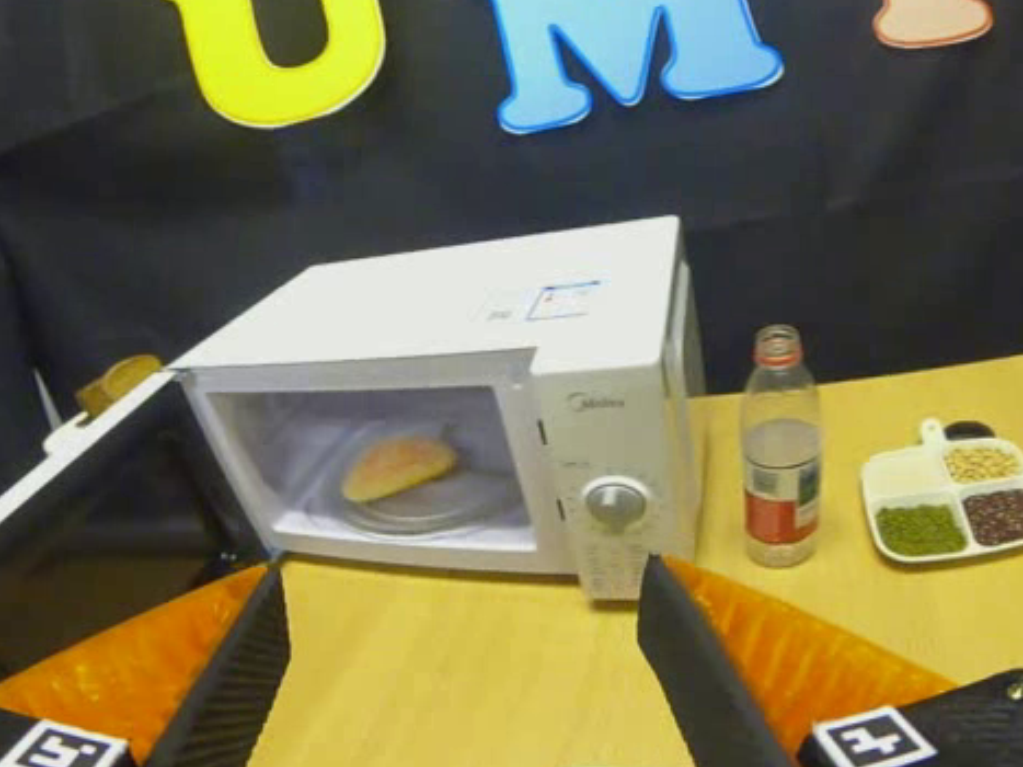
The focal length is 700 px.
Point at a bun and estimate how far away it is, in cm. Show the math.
Pixel: (401, 465)
Endpoints: (343, 482), (449, 447)
Size in pixels = sqrt((449 - 343)^2 + (482 - 447)^2) = 112 px
Actual size ≈ 11.2 cm
Distance from the camera = focal length * actual size / size in pixels = 700 * 11.2 / 112 = 70.0 cm
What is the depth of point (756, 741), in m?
0.070
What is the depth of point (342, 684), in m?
0.453
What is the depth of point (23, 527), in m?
0.355
